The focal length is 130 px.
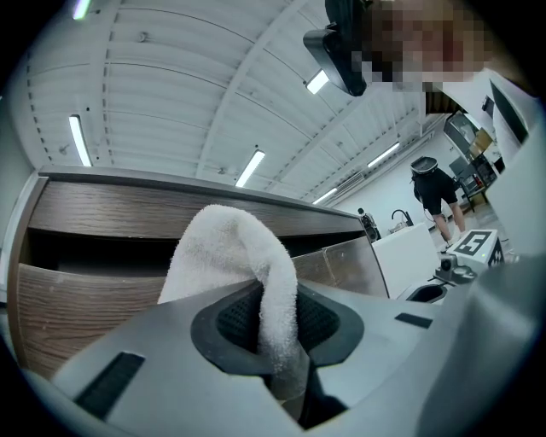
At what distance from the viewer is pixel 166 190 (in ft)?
0.355

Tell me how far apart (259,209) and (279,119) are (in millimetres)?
2536

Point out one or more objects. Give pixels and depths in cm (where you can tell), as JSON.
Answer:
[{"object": "cabinet", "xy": [93, 213]}, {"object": "cloth", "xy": [228, 255], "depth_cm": 9.3}]

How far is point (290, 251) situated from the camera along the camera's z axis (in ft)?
0.606

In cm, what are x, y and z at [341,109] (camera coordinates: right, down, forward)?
(136.2, -213.9, 198.2)

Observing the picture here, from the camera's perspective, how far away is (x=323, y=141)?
248.6 centimetres

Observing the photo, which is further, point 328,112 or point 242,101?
point 328,112

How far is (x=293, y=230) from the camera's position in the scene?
197 millimetres

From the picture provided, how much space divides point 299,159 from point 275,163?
0.587 metres

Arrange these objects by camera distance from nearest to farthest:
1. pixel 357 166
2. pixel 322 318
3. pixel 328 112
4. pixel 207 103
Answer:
pixel 322 318
pixel 207 103
pixel 328 112
pixel 357 166

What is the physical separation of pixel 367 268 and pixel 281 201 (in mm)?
339

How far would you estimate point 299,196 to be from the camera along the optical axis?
4.770m

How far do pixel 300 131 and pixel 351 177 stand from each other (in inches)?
112.25

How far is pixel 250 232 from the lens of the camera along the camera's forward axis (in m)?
0.090

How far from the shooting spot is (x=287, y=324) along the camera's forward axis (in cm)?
6.8

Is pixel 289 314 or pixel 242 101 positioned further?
pixel 242 101

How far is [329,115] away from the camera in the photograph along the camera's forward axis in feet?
6.855

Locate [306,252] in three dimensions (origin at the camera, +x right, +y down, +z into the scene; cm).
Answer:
(5.5, 6.1, 20.7)
